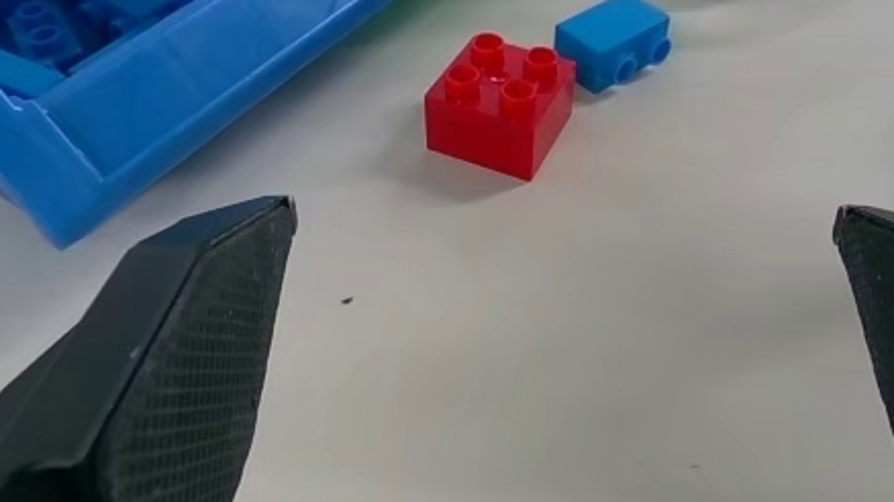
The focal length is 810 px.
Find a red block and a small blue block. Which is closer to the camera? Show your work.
Red block: pixel (499, 109), depth ≈ 21.2 cm
Small blue block: pixel (617, 37), depth ≈ 23.9 cm
Compare the depths: 21.2 < 23.9
Closer to the camera: red block
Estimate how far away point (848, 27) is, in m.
0.27
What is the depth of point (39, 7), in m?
0.25
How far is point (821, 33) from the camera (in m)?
0.27
